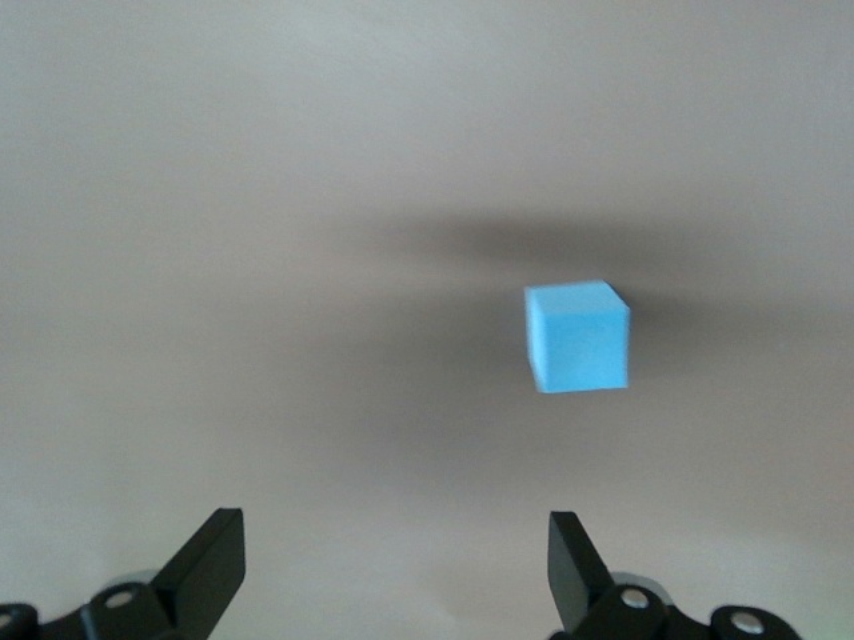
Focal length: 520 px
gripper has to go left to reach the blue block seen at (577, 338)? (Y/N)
N
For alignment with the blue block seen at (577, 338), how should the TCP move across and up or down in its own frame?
right by 10.6 cm, up by 3.8 cm
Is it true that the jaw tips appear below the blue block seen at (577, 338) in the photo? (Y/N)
Y
